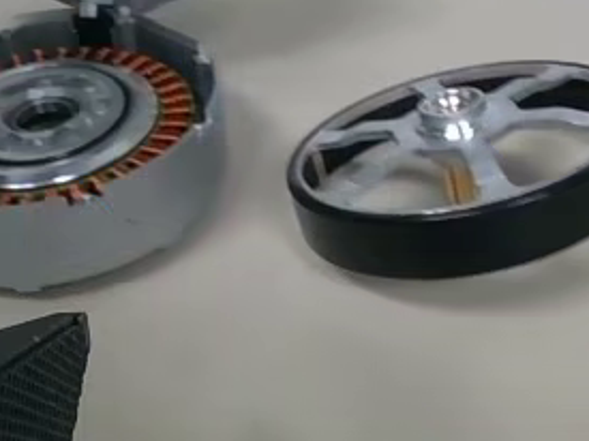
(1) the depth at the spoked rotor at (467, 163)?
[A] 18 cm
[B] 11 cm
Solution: A
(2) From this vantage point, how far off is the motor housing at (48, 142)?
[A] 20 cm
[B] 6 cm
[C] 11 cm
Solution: A
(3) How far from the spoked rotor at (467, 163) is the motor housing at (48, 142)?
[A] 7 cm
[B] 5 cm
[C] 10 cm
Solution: C
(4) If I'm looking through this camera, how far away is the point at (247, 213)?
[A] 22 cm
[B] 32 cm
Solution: A
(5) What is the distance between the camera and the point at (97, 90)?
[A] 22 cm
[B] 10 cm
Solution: A
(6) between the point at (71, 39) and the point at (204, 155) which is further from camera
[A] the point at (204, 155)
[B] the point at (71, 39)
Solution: B
